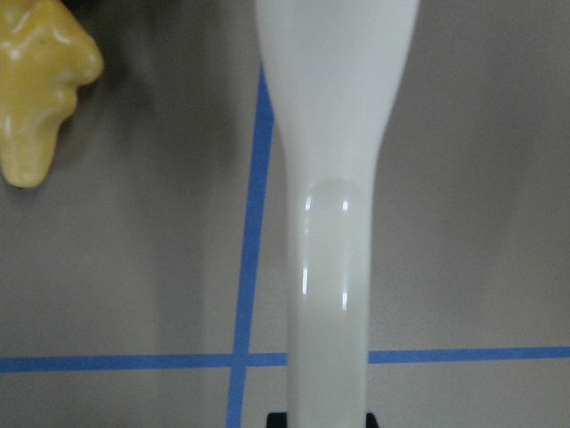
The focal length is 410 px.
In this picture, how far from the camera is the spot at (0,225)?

0.212 m

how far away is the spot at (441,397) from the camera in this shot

0.300 m

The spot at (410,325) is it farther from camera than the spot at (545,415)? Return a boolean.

false

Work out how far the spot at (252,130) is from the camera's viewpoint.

0.218 m

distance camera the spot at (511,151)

0.247 m

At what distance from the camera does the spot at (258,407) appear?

0.274 m

